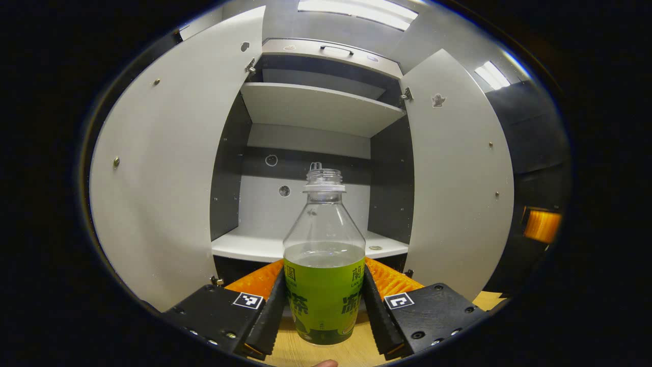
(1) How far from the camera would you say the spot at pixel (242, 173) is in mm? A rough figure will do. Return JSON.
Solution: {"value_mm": 506}
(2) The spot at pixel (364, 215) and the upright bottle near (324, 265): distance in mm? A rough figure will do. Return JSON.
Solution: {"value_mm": 553}
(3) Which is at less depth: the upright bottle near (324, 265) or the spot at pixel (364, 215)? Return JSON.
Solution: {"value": "upright bottle near (324, 265)"}
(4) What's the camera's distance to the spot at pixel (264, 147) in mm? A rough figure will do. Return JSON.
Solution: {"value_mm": 531}
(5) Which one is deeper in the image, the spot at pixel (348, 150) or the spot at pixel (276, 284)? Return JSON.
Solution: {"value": "spot at pixel (348, 150)"}
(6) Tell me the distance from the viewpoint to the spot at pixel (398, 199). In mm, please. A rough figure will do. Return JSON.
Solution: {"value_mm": 439}
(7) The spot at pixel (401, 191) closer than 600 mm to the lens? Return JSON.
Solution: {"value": true}
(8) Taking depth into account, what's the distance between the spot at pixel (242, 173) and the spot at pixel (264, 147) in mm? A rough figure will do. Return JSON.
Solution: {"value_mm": 128}
